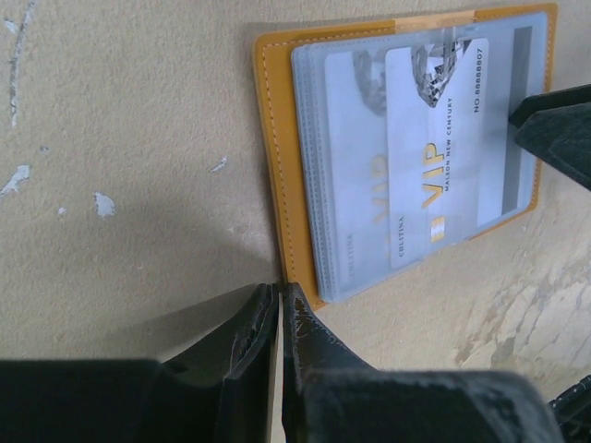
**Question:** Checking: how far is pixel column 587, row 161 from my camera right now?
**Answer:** It's about 5.3in away.

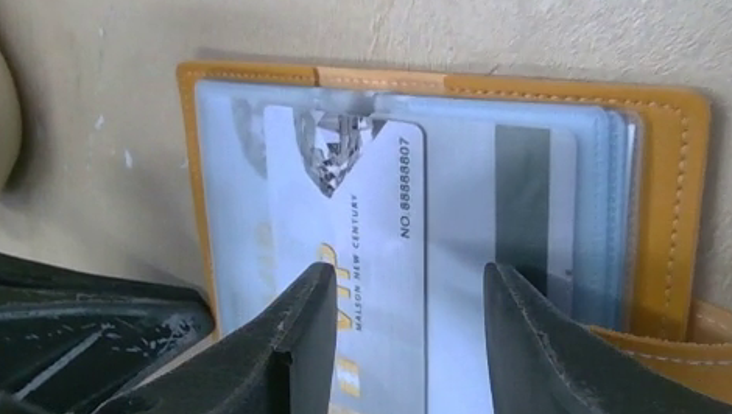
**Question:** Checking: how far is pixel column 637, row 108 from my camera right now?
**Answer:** It's about 5.1in away.

